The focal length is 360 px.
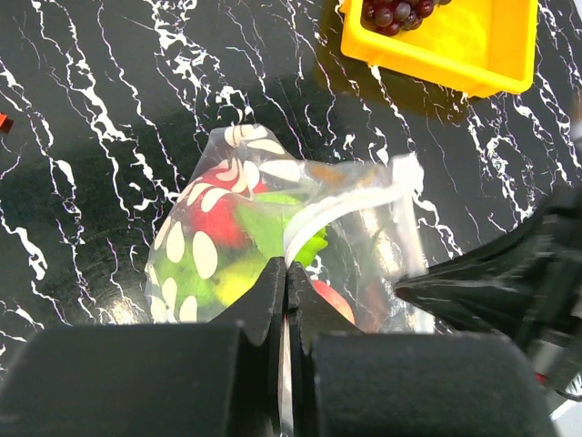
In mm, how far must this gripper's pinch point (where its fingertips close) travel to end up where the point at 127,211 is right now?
265

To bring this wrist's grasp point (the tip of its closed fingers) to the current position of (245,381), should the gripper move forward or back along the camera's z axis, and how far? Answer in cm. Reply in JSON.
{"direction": "back", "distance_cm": 10.7}

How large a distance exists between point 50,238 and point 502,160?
1.823 feet

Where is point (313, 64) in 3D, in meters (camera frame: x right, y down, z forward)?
(0.025, -0.188, 0.422)

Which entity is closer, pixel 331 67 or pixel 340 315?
pixel 340 315

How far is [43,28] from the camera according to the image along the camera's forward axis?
0.346 m

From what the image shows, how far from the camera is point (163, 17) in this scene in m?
0.378

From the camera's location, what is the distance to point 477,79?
41.5 cm

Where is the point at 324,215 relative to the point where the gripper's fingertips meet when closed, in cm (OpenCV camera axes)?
(1.5, -2.2, -0.2)

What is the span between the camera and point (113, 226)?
1.153 feet

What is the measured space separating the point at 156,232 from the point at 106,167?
0.082m

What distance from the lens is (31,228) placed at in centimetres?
33.2

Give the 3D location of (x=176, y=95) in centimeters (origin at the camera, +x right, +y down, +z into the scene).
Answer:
(-12.3, -13.5, 37.6)

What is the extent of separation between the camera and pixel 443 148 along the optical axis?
18.27 inches

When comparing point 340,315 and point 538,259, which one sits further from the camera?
point 538,259

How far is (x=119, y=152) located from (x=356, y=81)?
0.938 feet

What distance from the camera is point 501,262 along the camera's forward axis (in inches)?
7.39

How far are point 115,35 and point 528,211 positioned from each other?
0.564 m

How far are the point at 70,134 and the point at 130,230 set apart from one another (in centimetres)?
11.1

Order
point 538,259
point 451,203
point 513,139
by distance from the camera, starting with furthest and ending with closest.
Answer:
point 513,139, point 451,203, point 538,259

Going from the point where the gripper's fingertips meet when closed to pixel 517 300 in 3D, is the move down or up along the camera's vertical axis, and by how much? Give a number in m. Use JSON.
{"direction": "down", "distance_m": 0.022}

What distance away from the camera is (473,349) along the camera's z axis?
1.34 inches

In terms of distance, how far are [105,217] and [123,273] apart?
59 mm

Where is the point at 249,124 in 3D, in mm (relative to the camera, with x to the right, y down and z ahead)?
(-48, -109, 396)

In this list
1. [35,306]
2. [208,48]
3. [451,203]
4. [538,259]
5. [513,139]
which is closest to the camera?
[538,259]

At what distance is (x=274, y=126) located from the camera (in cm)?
40.3

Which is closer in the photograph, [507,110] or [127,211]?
[127,211]
